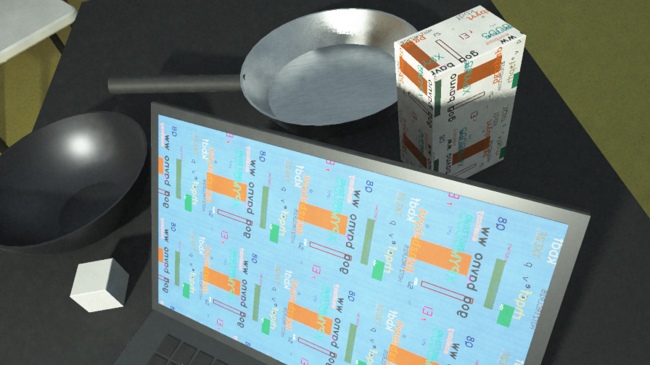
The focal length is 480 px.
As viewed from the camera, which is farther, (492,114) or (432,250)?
(492,114)

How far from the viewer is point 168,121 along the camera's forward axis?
38.9cm

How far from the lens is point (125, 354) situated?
1.427 ft

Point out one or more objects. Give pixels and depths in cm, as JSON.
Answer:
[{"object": "box", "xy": [458, 92], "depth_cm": 41.5}, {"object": "block", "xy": [100, 285], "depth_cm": 45.8}, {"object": "pan", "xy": [308, 73], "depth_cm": 67.0}]

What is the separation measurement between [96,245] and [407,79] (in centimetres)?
38.3

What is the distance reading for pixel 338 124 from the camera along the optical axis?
0.540 m

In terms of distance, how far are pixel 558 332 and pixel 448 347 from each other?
13.4 cm

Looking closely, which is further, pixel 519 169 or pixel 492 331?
pixel 519 169

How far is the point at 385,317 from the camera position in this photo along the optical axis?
1.118 ft

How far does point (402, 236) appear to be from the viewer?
31.9 cm

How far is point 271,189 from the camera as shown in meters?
0.358

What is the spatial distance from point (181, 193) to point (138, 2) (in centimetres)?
64.4

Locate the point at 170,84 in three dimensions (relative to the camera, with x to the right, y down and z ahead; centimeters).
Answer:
(-19.7, -12.6, 61.4)

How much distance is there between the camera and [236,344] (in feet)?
1.377

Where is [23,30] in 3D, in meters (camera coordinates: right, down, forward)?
(-0.866, -0.439, 1.380)

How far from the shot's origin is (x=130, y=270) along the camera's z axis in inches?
20.02

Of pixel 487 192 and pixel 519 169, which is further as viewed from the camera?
pixel 519 169

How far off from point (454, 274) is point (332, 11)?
492mm
